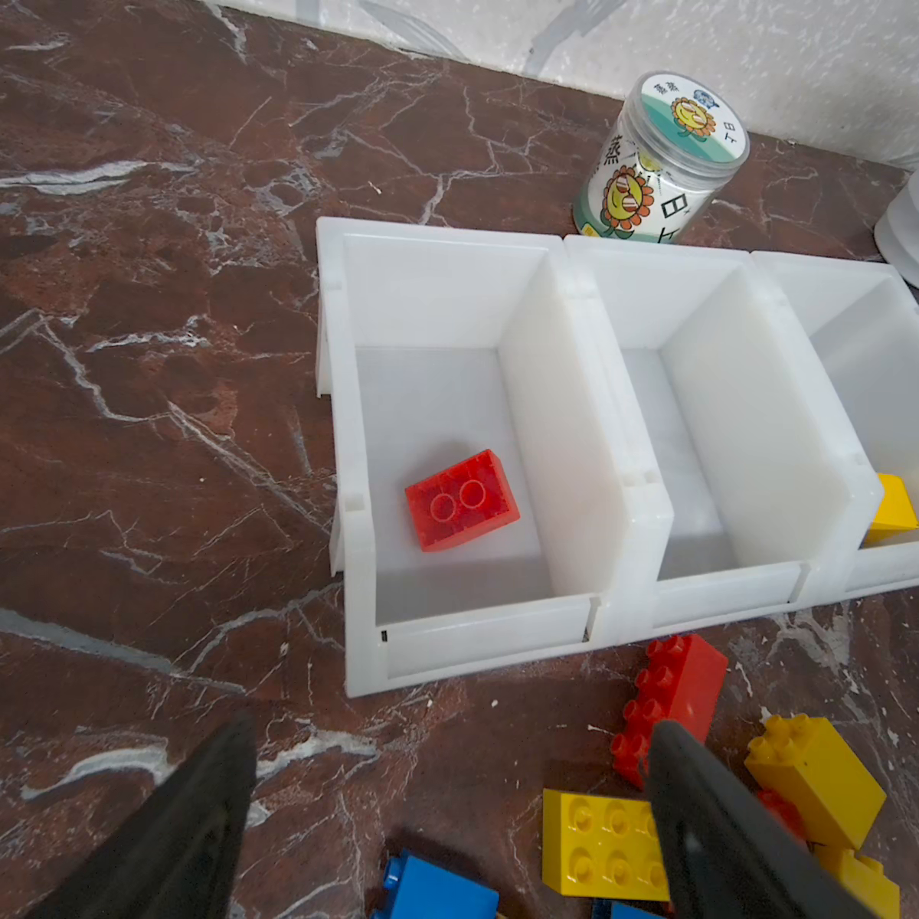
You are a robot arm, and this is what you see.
Question: Which sideways error, right or left from the camera's view, does the gripper have when the yellow cube near (868, 878) is the reference?
Answer: Left.

Question: Sweeping sideways from the photo's centre, which direction gets you to the edge without ever passing the yellow cube near (868, 878), left or right?
Answer: Left.

Question: If every pixel's x is replaced by image width minus x, does the sunflower-labelled jar then sit to the left or right of the blue brick near (408, 885)?
Answer: Left.

Question: Spin the picture half a turn in its own plane. Which side of the yellow brick near (801, 760) is the blue brick near (408, 885) on then, left or right?
Answer: Right.

Question: Suppose the sunflower-labelled jar and the blue brick near (408, 885) were shifted, keeping their distances from the camera, so it looked straight through both. Which would be at the back, the blue brick near (408, 885) or the sunflower-labelled jar?
Answer: The sunflower-labelled jar.

Question: The yellow brick near (801, 760) lands on which side, right or left, if the image is flipped top-to-bottom?
Answer: Right.

